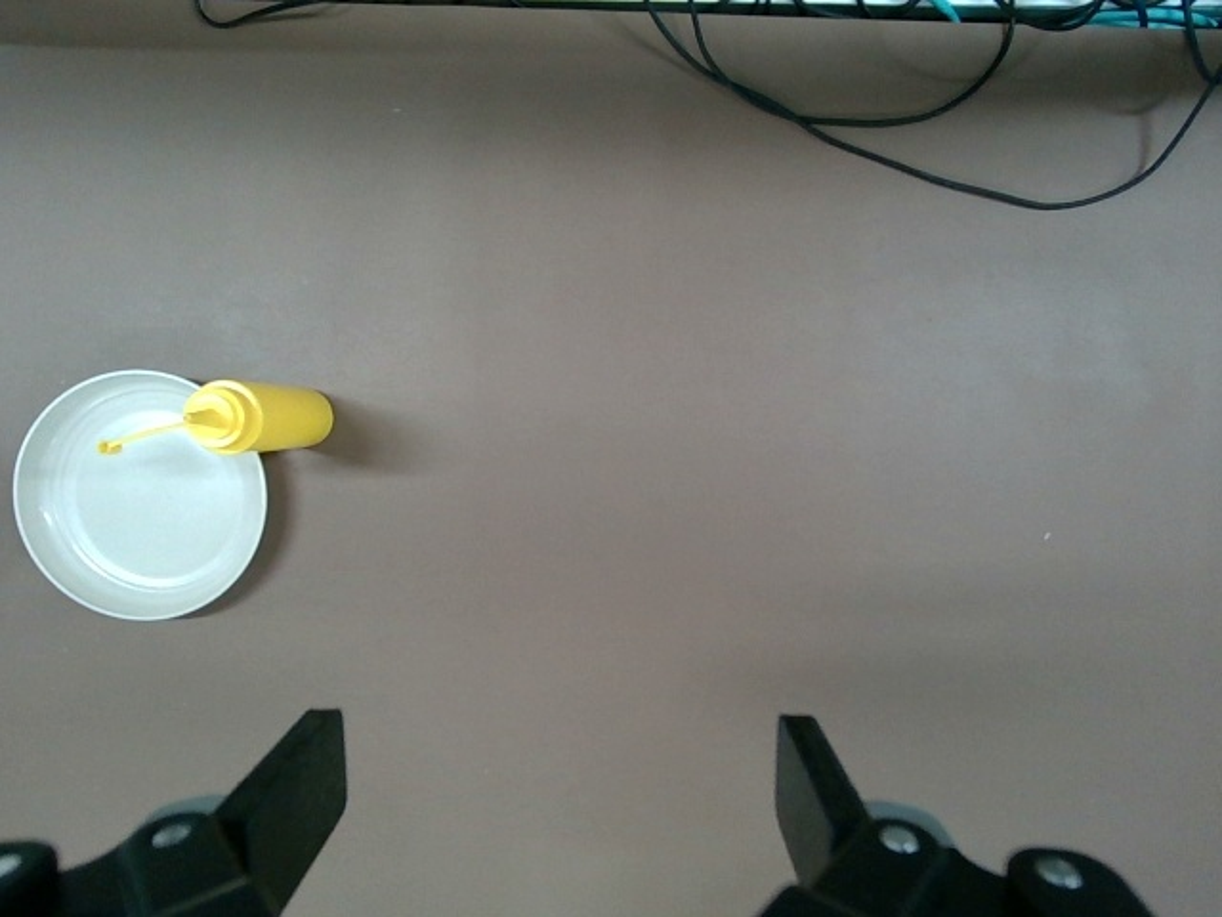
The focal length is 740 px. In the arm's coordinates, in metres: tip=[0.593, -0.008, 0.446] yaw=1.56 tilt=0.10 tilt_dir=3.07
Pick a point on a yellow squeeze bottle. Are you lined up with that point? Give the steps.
Yellow squeeze bottle: pixel (243, 415)
Going straight down, the gripper lands at: (594, 526)
Error right in the image ≈ -0.214 m
Error up in the image ≈ 0.087 m
Image right, in the arm's axes = (cos(yaw), sin(yaw)) = (cos(1.56), sin(1.56)) = (0.011, 1.000)
Image up, in the arm's axes = (-sin(yaw), cos(yaw)) = (-1.000, 0.011)
Move = error right × image right + error up × image up = -0.214 × (0.011, 1.000) + 0.087 × (-1.000, 0.011) = (-0.089, -0.213) m
Target = tip + move = (0.593, -0.008) + (-0.089, -0.213) = (0.504, -0.221) m
Length of the move = √((-0.089)² + (-0.213)²) = 0.231 m
Lined up (within 0.02 m)? 0.231 ≥ 0.02, so no
